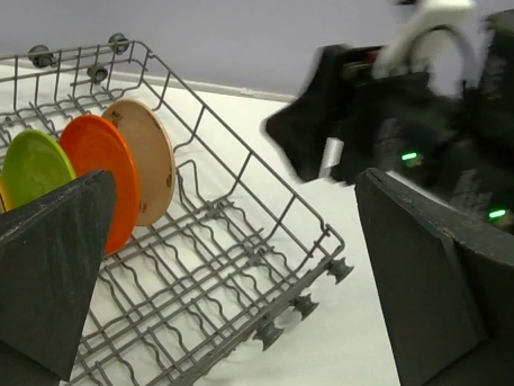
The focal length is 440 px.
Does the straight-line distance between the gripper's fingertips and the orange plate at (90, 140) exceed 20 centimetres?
yes
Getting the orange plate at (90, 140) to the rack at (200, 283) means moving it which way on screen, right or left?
right
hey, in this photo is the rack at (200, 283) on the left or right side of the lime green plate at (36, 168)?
right
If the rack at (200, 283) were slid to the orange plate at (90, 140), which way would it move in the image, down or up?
up
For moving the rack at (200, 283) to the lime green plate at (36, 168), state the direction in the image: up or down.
up
